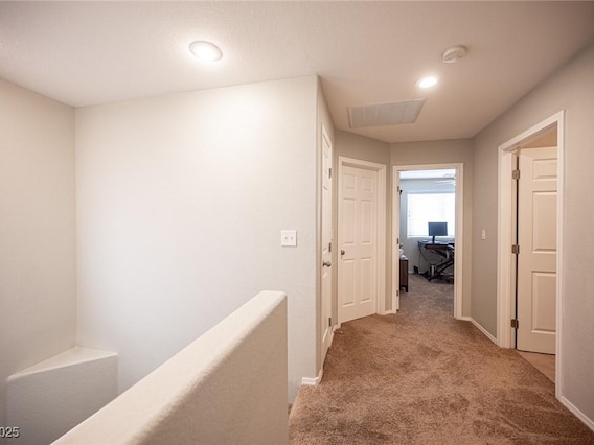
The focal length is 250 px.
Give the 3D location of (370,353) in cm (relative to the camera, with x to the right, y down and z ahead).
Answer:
(72, 129, 242)

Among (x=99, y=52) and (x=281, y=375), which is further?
(x=99, y=52)

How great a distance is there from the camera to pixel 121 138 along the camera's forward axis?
230 centimetres

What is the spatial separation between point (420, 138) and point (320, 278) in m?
2.49

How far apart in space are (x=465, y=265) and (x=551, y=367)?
1.29 metres

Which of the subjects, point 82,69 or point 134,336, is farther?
point 134,336

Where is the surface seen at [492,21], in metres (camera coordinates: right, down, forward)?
(1.09, -1.13, 1.38)

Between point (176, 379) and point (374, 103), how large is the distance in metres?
2.54

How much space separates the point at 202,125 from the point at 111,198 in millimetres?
1153

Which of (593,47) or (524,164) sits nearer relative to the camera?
(593,47)

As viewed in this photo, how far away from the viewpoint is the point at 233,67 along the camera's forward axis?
1.80 meters

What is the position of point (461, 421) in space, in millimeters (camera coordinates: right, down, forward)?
(1058, 1282, 1587)

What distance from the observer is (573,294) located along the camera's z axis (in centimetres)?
165

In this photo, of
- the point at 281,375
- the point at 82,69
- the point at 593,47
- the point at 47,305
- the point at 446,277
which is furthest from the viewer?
the point at 446,277

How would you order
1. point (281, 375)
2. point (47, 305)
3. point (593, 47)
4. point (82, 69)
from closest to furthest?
point (281, 375) → point (593, 47) → point (82, 69) → point (47, 305)

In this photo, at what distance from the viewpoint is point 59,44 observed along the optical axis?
157 cm

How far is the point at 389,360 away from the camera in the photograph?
2.29 m

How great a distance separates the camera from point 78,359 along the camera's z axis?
7.37ft

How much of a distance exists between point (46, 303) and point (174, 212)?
1.43m

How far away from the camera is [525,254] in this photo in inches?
96.7

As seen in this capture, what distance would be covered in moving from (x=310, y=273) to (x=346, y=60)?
156 centimetres

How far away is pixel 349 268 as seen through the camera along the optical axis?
3197mm

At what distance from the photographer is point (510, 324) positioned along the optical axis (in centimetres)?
251
